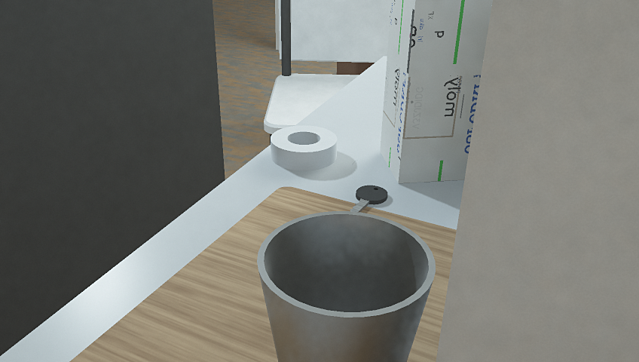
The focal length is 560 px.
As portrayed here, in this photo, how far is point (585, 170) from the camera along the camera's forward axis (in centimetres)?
17.0

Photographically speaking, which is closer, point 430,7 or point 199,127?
point 430,7

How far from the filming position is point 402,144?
47.7cm

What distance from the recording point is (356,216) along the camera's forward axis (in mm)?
281

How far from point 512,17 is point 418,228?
0.937 feet

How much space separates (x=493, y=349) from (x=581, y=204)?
0.07m

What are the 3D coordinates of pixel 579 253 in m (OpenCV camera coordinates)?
(0.085, 0.024, 0.182)

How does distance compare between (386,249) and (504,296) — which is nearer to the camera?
(504,296)

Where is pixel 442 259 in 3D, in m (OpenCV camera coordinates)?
(0.088, 0.056, 0.395)

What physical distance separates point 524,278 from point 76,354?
24.6 centimetres

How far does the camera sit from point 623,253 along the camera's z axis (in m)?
0.18

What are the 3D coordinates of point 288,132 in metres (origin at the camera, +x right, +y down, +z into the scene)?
(-0.030, -0.048, 0.547)

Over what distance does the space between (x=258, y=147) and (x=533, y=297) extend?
7.029ft

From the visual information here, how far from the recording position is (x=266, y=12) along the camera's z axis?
4745mm

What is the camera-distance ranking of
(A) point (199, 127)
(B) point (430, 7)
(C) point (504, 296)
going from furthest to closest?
(A) point (199, 127), (B) point (430, 7), (C) point (504, 296)

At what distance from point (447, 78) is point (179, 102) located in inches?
23.41

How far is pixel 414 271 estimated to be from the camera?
0.26 m

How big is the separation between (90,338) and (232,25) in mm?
4211

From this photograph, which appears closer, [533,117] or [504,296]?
[533,117]

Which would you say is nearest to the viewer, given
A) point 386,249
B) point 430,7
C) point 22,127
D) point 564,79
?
point 564,79

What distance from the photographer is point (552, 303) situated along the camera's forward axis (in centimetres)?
19.4

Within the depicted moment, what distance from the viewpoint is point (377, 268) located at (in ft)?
0.94

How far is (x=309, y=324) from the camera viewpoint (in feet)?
0.73
